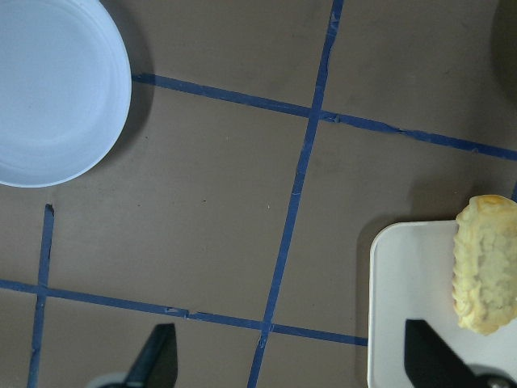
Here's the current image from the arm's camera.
With x increasing rightward, is the step dx from the image centre to the plate seen at (x=65, y=85) positive?
1. yes
2. no
Answer: 2
To push the plate seen at (x=65, y=85) off the farther of the photo's left and right edges, which side of it do I poke, right or left?
1. right
2. left
Answer: 2
